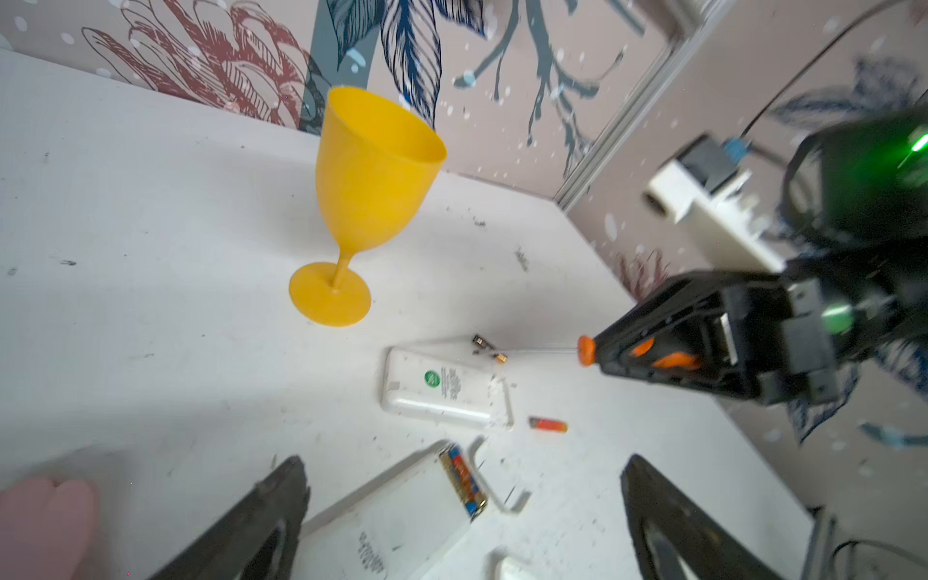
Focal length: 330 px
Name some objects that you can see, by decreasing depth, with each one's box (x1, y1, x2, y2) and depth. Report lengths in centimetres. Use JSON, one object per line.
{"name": "white plastic box", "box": [381, 348, 513, 429], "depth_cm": 27.7}
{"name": "battery", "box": [438, 444, 487, 521], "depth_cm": 24.4}
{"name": "yellow plastic goblet", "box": [290, 87, 447, 326], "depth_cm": 19.6}

